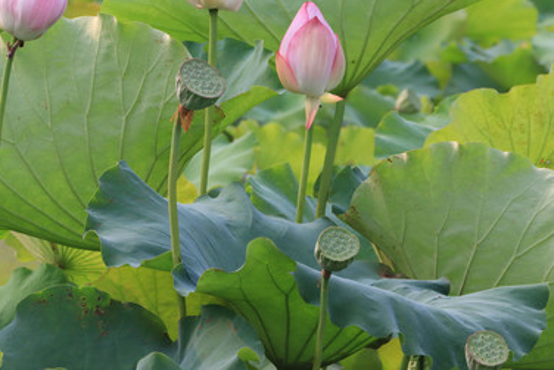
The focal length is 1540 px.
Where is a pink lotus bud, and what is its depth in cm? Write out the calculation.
Pixel: (310, 58)
Edge pixels: (308, 2), (310, 127)
Size in the image = sqrt((310 - 308)**2 + (127 - 2)**2) = 125 px
True size ~ 15.7 cm
Distance = focal length * true size / size in the image = 1540 * 15.7 / 125 = 193.4 cm
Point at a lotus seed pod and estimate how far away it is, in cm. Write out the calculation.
Pixel: (199, 84)
Edge pixels: (196, 59), (201, 109)
Size in the image = sqrt((201 - 196)**2 + (109 - 59)**2) = 50 px
True size ~ 5.7 cm
Distance = focal length * true size / size in the image = 1540 * 5.7 / 50 = 175.6 cm
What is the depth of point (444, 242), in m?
2.029
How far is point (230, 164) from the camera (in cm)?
263.8
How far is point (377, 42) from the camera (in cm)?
227.3
